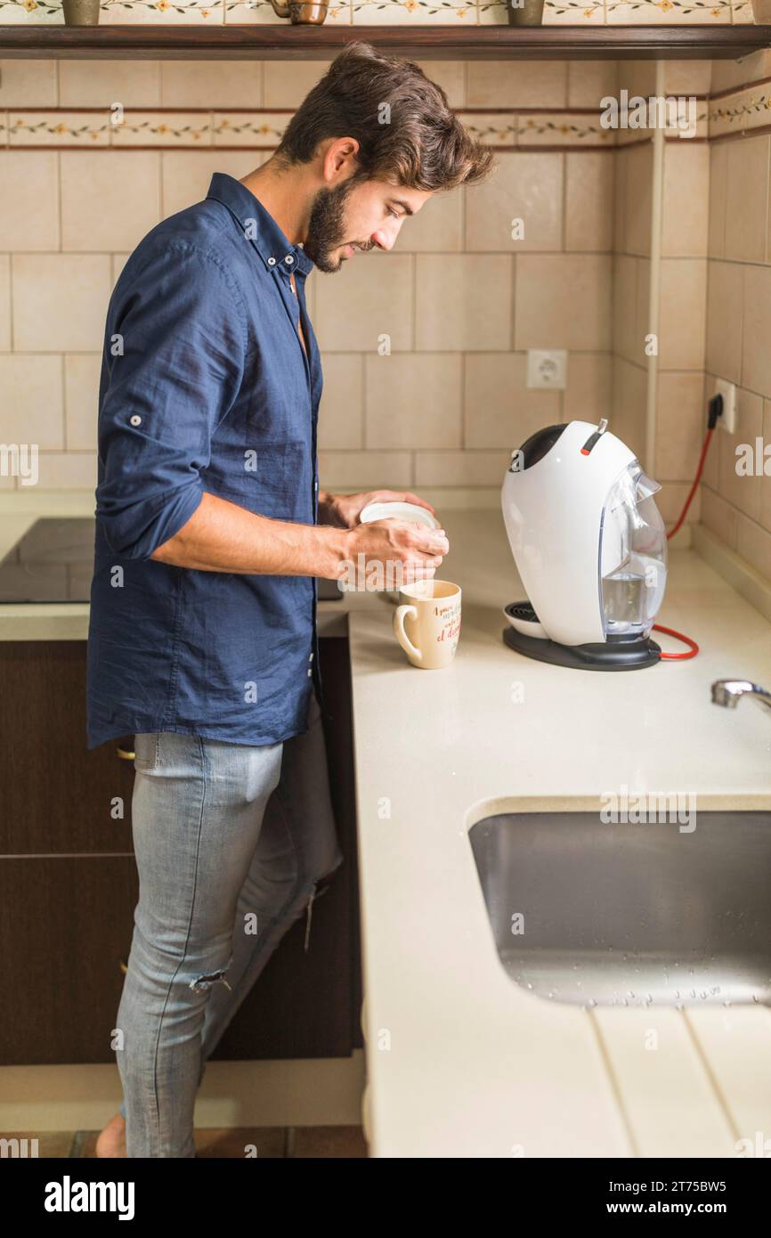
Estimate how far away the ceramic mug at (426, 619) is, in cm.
160.4
